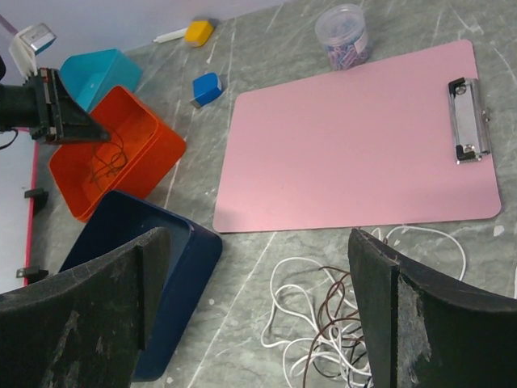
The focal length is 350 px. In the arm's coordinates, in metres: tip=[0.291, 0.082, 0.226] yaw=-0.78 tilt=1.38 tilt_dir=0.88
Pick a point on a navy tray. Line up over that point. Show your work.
Navy tray: at (126, 216)
Spot straight below the gripper: (367, 313)
Error right in the picture ≈ -0.328 m
Error up in the picture ≈ 0.155 m
Picture right, in the arm's axes = (cos(yaw), sin(yaw)) = (cos(-0.78), sin(-0.78)) = (0.711, -0.703)
Picture up, in the arm's axes = (-sin(yaw), cos(yaw)) = (0.703, 0.711)
Move = error right × picture right + error up × picture up = -0.328 × (0.711, -0.703) + 0.155 × (0.703, 0.711) = (-0.124, 0.341) m
Target = tip + move = (0.291, 0.082) + (-0.124, 0.341) = (0.167, 0.423) m
Distance to move = √((-0.124)² + 0.341²) = 0.363 m
Lined up to begin with (within 0.02 m)? 0.363 ≥ 0.02, so no
